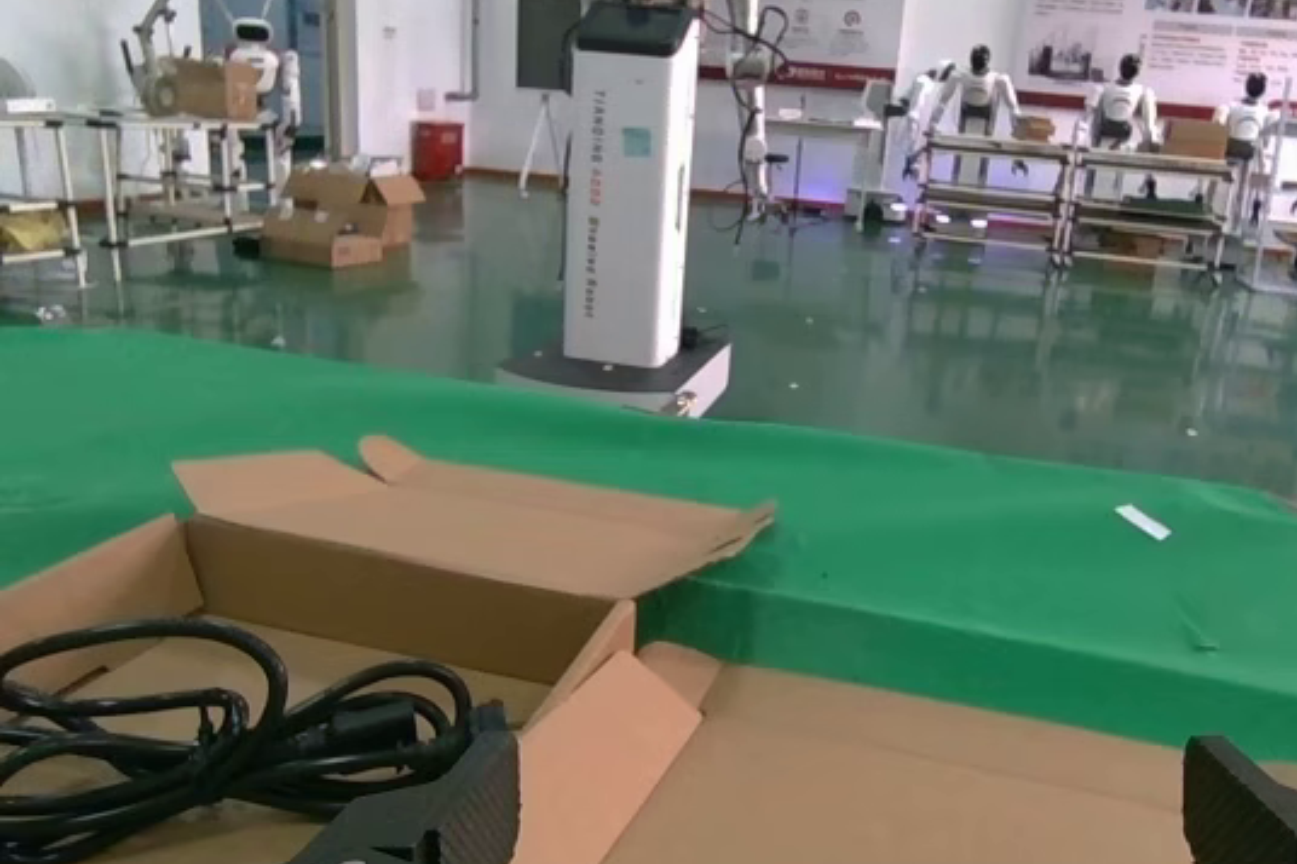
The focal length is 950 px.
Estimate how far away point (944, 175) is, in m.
5.893
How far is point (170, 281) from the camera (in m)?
4.083
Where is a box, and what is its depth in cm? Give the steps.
Location: (211, 90)
Edges: (154, 85), (258, 93)
Size in pixels = sqrt((258 - 154)^2 + (93 - 85)^2) = 104 px
Real size ≈ 48.9 cm
Depth = focal length * real size / size in pixels = 950 * 48.9 / 104 = 446.7 cm
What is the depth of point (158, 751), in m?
0.353
